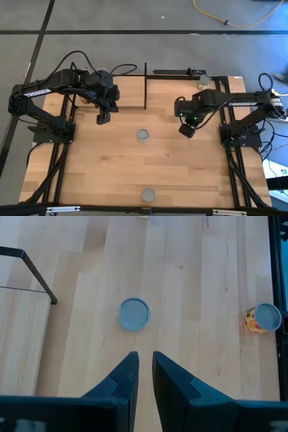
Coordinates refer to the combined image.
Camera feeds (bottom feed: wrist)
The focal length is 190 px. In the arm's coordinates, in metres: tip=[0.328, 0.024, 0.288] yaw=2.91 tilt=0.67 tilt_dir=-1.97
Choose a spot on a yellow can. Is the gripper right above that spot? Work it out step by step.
Yellow can: pixel (262, 318)
Going straight down, the gripper lands at: (113, 380)
Error right in the image ~ 0.325 m
Error up in the image ~ 0.129 m
Image right, in the arm's axes = (cos(yaw), sin(yaw)) = (cos(2.91), sin(2.91)) = (-0.973, 0.230)
Image up, in the arm's axes = (-sin(yaw), cos(yaw)) = (-0.230, -0.973)
Move = error right * image right + error up * image up = 0.325 * (-0.973, 0.230) + 0.129 * (-0.230, -0.973) = (-0.346, -0.051) m
New position = tip + move = (0.328, 0.024) + (-0.346, -0.051) = (-0.018, -0.027) m
Length of the move = sqrt((-0.346)**2 + (-0.051)**2) = 0.350 m
Lined up (within 0.02 m)? 0.350 >= 0.02, so no
